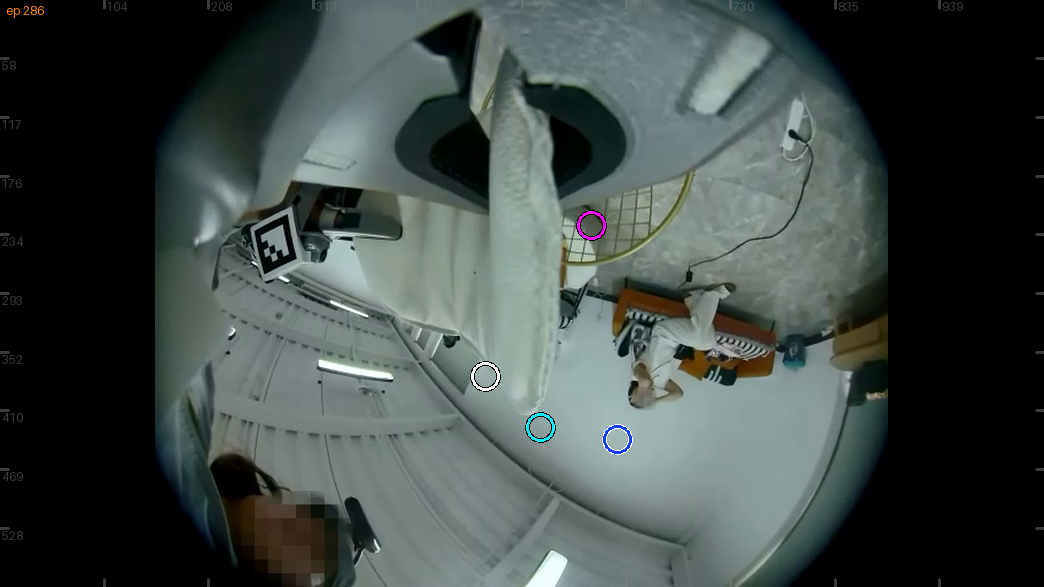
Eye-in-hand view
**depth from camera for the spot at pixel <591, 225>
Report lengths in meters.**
~1.09 metres.

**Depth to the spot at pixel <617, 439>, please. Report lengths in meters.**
~1.52 metres.

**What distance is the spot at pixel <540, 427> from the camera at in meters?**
~2.01 metres.

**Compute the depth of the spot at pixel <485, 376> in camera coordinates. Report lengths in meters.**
~2.73 metres.

